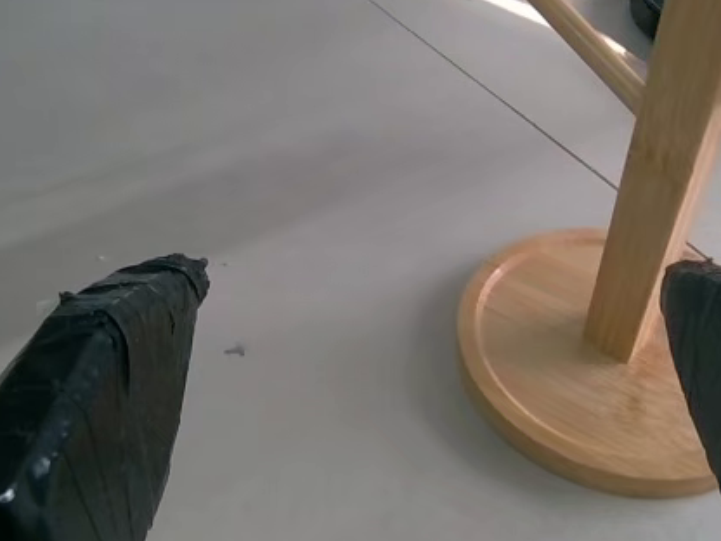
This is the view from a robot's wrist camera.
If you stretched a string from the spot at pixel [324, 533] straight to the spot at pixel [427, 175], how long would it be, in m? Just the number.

0.190

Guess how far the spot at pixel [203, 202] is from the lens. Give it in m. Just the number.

0.343

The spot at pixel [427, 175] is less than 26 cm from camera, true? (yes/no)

No

